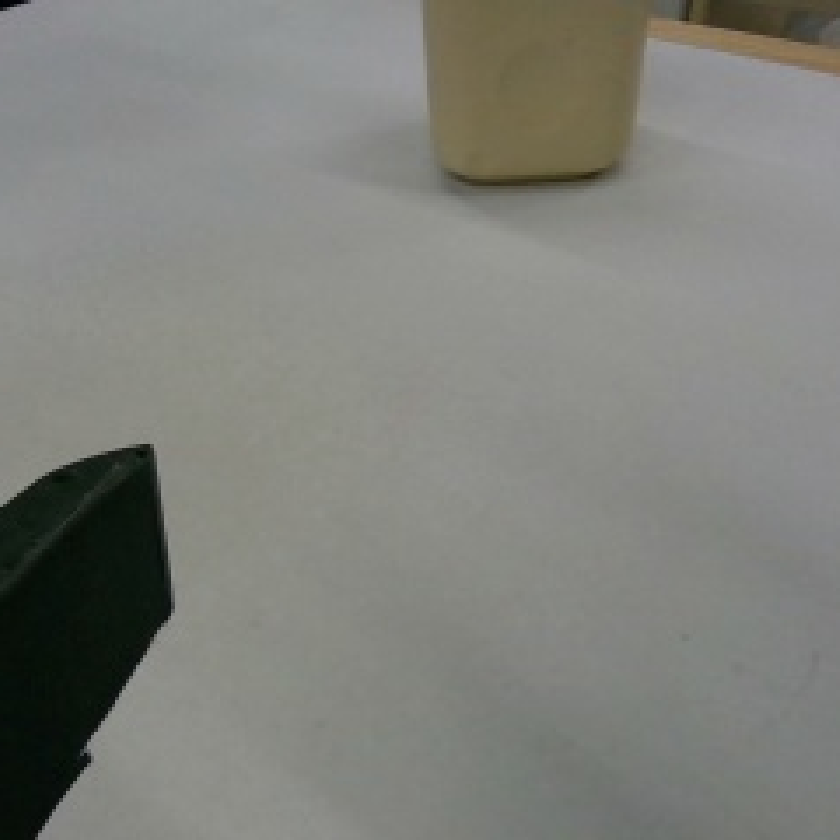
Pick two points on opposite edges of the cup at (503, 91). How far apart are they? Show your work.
Physical size ~ 7.9 cm
Edge pixels: (428, 91), (638, 91)
Size in pixels = 638 - 428 = 210 px
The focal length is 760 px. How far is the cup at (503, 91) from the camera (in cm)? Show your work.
Depth = focal length * physical size / size in pixels = 760 * 7.9 / 210 = 28.6 cm
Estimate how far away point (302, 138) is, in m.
0.35
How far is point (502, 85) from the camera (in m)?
0.28
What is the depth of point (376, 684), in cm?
16.3
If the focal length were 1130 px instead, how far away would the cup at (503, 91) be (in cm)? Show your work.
Depth = focal length * physical size / size in pixels = 1130 * 7.9 / 210 = 42.5 cm
